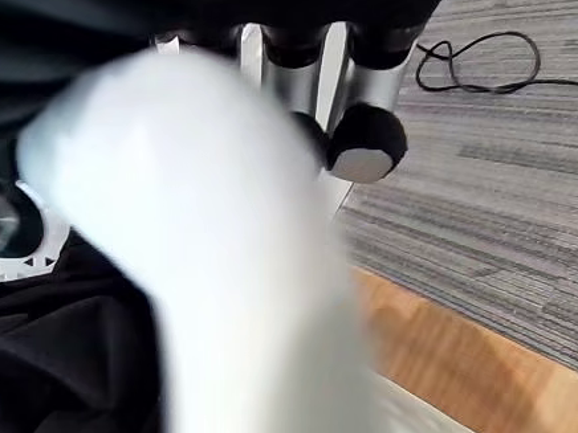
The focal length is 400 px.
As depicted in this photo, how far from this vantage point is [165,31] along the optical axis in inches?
2.42

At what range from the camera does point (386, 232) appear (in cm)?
71.7

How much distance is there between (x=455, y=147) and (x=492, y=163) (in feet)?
0.226

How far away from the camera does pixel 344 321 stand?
0.241 feet

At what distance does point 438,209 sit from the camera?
67.6 centimetres

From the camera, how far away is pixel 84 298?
11.9 cm

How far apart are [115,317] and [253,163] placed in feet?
0.233

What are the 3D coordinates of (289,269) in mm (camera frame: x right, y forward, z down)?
(0, 68, 9)

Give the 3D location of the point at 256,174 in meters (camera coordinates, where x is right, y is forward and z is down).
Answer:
(-0.005, 0.067, -0.007)

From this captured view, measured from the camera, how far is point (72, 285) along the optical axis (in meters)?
0.126

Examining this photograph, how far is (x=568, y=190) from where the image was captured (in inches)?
22.68

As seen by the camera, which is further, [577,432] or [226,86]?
[577,432]

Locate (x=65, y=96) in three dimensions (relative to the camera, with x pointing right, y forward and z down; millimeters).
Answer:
(-35, 58, -19)

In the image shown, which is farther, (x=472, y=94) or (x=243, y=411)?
(x=472, y=94)

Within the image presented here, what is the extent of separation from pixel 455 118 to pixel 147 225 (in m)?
0.747

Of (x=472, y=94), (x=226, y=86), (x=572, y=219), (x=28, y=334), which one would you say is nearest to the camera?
(x=226, y=86)

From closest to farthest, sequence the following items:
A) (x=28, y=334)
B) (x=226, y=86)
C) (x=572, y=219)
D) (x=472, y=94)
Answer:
(x=226, y=86), (x=28, y=334), (x=572, y=219), (x=472, y=94)

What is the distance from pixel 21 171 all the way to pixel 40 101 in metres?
0.020

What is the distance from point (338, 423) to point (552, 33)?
808 mm

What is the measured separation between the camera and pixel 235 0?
0.062m

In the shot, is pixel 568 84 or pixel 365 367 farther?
pixel 568 84

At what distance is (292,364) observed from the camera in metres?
0.069

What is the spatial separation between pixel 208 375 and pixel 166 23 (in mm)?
60
